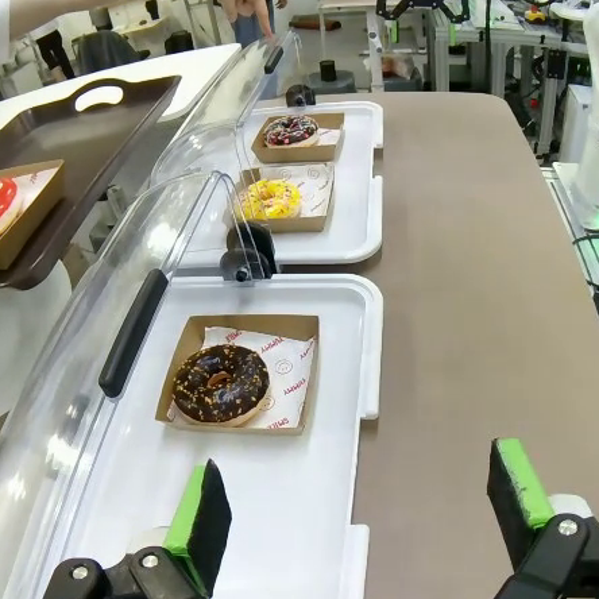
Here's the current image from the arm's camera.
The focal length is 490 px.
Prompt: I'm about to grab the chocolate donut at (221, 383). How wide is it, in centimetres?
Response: 9.1cm.

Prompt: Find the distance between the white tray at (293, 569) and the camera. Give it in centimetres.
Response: 35.3cm.

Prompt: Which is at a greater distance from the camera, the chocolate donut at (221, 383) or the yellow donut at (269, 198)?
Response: The yellow donut.

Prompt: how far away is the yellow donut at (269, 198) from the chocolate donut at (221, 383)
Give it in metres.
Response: 0.305m.

